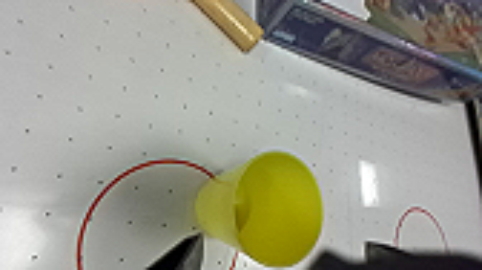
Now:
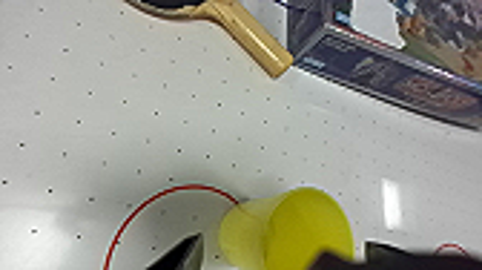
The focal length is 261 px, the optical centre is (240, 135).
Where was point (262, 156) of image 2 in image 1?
[236, 130]
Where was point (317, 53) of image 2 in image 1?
[286, 25]
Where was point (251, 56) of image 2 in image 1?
[221, 29]
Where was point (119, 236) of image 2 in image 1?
[90, 214]
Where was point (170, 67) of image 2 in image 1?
[137, 41]
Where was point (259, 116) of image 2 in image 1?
[231, 90]
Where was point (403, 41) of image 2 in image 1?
[368, 13]
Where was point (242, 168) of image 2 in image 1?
[216, 142]
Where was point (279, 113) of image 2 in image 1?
[252, 87]
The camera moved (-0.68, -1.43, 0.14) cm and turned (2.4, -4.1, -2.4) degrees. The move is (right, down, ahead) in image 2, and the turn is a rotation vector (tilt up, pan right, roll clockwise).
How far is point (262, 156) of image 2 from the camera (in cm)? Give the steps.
Same point in image 1: (236, 130)
Lens distortion: small
Without the rotation = (236, 130) rotated by (-2.4, 4.1, 2.4) degrees = (255, 141)
Disparity in y = 141 − 156 = -15 px
Pixels from centre = 141 − 135 = 6 px
Depth = (focal length × move down − pixels from centre × move ahead) ÷ disparity = (261 × (-1.43) − 6 × 0.14) ÷ (-15) = (-373.23 − 0.84) ÷ (-15) = -374.07 ÷ (-15) = 24.9 cm
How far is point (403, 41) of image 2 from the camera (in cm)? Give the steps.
Same point in image 1: (368, 13)
Lens distortion: small
Without the rotation = (368, 13) rotated by (-2.4, 4.1, 2.4) degrees = (394, 28)
Disparity in y = 28 − 41 = -13 px
Pixels from centre = 28 − 135 = -107 px
Depth = (focal length × move down − pixels from centre × move ahead) ÷ disparity = (261 × (-1.43) − (-107) × 0.14) ÷ (-13) = (-373.23 − (-14.98)) ÷ (-13) = -358.25 ÷ (-13) = 27.6 cm
